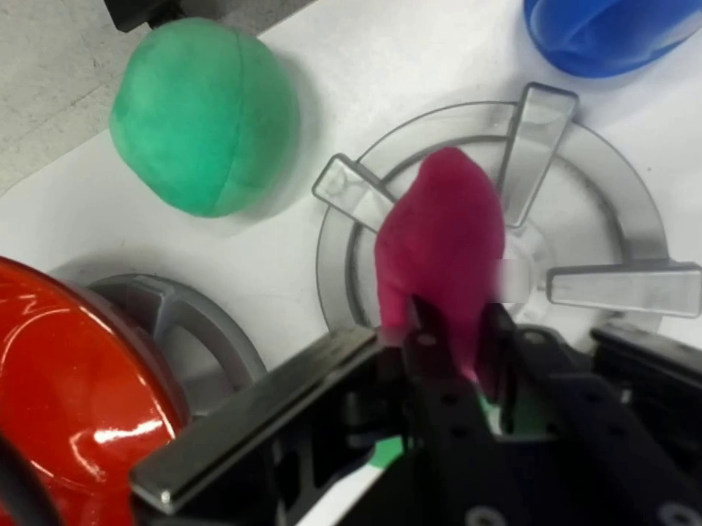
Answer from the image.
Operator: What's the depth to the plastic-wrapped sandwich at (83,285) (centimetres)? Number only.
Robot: Not in the image.
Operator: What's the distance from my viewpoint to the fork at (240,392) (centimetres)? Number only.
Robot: No fork in view.
